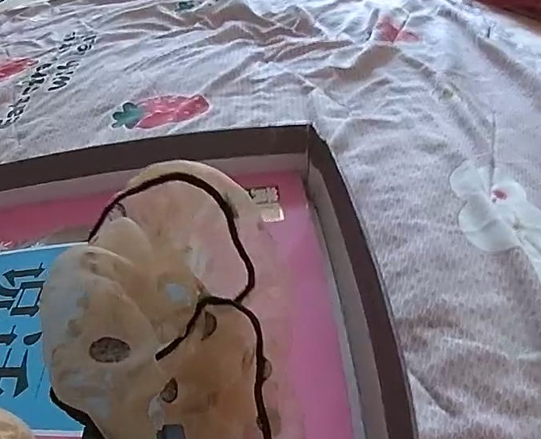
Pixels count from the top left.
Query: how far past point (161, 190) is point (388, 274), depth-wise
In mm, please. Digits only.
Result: 103
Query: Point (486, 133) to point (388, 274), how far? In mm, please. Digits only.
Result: 178
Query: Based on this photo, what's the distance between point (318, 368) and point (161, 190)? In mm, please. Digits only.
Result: 91
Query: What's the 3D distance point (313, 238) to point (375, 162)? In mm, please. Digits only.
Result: 92
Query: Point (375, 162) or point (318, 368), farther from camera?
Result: point (375, 162)
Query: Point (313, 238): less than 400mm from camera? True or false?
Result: True.
